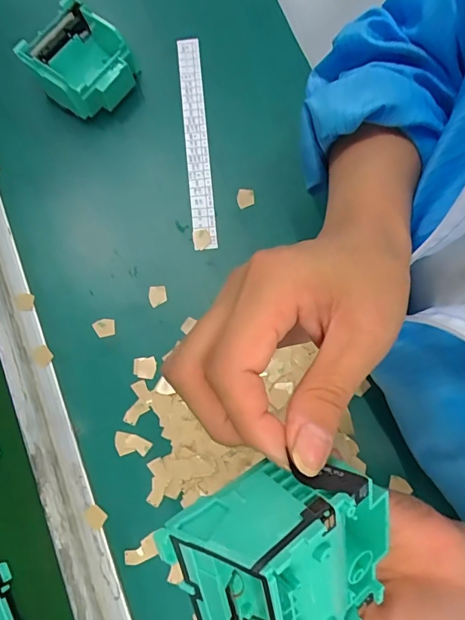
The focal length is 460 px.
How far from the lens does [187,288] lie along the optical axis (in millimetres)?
375

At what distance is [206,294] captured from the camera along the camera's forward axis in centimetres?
37.5

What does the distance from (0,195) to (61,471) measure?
237 mm

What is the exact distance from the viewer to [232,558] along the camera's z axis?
140 mm

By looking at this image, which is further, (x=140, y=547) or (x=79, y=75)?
(x=79, y=75)

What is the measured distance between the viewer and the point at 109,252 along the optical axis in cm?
37.7

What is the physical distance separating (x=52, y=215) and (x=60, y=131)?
8.1 centimetres

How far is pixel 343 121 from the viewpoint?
0.859 feet

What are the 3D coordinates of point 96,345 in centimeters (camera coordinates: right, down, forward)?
(-10.9, 2.9, 36.3)

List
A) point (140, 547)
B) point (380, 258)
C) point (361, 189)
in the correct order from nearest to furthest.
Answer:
point (380, 258) → point (361, 189) → point (140, 547)

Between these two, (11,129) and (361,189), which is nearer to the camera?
(361,189)

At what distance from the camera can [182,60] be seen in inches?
16.54

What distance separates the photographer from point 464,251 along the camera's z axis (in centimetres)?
23.3

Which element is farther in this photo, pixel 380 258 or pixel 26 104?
pixel 26 104

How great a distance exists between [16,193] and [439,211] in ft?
1.094

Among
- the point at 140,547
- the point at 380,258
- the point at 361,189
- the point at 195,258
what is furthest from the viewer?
the point at 195,258

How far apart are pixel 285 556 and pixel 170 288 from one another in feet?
0.860

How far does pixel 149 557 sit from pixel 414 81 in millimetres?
360

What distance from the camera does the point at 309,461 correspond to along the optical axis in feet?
0.518

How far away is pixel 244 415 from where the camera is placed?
0.517 feet

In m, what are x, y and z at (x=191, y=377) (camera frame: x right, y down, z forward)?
(-0.016, 0.025, 0.172)

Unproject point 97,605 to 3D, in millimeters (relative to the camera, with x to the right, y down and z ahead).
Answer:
(-95, 208, 316)

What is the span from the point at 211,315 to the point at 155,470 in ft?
0.657
